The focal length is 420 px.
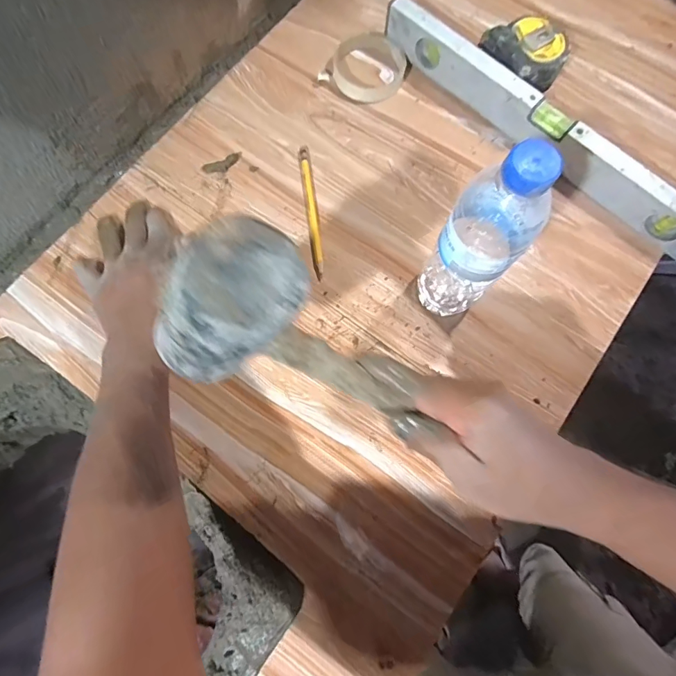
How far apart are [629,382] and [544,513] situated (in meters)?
1.242

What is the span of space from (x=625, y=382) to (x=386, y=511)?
3.837 ft

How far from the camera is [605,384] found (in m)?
1.239

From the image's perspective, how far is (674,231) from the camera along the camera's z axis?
45.8cm

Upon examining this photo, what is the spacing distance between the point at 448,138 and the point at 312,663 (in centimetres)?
56.4

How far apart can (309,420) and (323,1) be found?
55.4 centimetres

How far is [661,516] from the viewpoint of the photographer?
0.835 ft

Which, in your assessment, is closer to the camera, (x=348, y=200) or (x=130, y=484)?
(x=130, y=484)

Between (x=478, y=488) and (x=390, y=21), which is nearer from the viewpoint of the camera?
(x=478, y=488)

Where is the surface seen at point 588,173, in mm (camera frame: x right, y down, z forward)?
(279, -183, 472)

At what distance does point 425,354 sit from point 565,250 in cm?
20.4

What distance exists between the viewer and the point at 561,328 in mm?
446

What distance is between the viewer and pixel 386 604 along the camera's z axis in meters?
0.378

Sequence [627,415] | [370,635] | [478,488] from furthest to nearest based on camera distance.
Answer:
[627,415], [370,635], [478,488]

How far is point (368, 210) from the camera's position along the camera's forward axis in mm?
486

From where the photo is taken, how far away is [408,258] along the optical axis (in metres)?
0.468

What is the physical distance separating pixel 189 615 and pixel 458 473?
0.190m

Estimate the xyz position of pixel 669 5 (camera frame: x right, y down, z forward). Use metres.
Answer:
(0.454, -0.455, 0.582)

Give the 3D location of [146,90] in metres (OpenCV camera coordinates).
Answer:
(-0.218, -0.281, 0.483)

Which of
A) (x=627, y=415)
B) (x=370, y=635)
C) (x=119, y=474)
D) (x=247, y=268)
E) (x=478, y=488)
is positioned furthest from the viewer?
(x=627, y=415)

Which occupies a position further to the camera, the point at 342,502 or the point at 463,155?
the point at 463,155

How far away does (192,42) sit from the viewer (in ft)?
1.623

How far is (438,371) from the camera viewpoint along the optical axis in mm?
433
